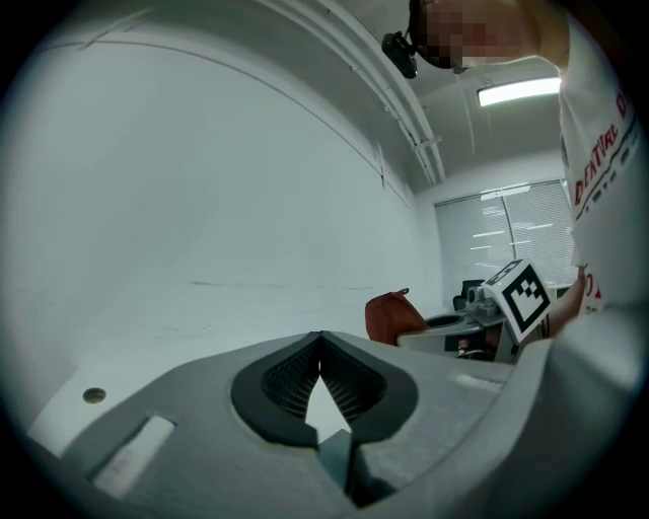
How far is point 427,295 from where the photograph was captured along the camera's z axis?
2.004 meters

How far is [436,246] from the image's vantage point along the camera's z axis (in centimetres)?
204.3

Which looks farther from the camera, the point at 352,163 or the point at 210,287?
the point at 352,163

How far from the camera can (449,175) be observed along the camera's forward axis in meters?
1.977

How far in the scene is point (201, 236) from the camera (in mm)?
401

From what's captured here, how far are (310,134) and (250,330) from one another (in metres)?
1.077

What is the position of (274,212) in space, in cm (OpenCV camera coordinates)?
(-19.8, -18.0, 58.9)

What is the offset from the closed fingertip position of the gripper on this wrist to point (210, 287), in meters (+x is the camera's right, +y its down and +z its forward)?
(-0.355, 0.041, 0.294)

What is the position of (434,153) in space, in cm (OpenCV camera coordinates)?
(149.6, -139.3, 155.4)

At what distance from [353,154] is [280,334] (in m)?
1.338

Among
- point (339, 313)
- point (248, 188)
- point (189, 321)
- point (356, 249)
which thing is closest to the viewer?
point (189, 321)

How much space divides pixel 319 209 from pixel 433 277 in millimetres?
2151

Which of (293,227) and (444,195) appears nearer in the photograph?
(293,227)

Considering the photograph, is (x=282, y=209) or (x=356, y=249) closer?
(x=282, y=209)

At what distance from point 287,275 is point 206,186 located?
1.445ft

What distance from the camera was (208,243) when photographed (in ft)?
1.360

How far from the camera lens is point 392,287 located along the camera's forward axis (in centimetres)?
124.6

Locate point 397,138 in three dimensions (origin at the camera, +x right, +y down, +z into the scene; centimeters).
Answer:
(122.4, -197.4, 201.9)

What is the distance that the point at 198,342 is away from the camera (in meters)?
0.347

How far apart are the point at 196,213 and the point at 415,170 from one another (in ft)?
10.929

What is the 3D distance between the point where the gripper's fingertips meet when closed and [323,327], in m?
0.642

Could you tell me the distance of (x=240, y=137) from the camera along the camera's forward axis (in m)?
0.502

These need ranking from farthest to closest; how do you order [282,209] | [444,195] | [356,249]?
[444,195] > [356,249] > [282,209]

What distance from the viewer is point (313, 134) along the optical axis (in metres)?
0.811

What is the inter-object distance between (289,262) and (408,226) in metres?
1.767

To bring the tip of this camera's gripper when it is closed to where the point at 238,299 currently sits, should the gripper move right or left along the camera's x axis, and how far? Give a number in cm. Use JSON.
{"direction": "left", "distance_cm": 28.7}

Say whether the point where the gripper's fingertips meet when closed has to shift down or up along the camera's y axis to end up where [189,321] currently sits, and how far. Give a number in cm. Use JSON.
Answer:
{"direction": "down", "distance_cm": 13.7}
